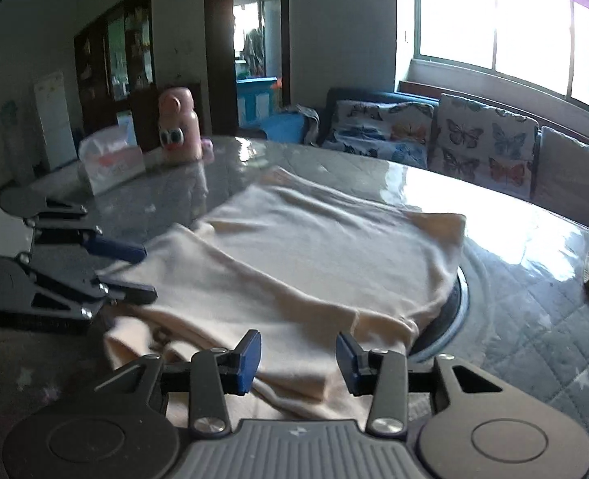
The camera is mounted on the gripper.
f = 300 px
Query: How far off is the pink cartoon-eyed bottle at pixel 178,125 from whoever took this picture? Use cm. Round it.
Result: 52 cm.
Query: How much distance separates the camera from the tissue pack at pixel 111,161? Use cm. Round it.
Result: 48 cm.
Query: In this image, which is closer: point 531,165 or point 339,155?
Result: Point 339,155.
Query: What's the z-distance of point 260,405 from the camera? Use cm. Round it.
Result: 15 cm.
Query: Camera distance of point 455,38? Use cm. Round it.
Result: 186 cm.
Query: What's farther from the viewpoint: point 445,289 or point 151,46?
Result: Point 151,46.
Query: How far back from the lens is point 446,194? Use cm. Round it.
Result: 44 cm.
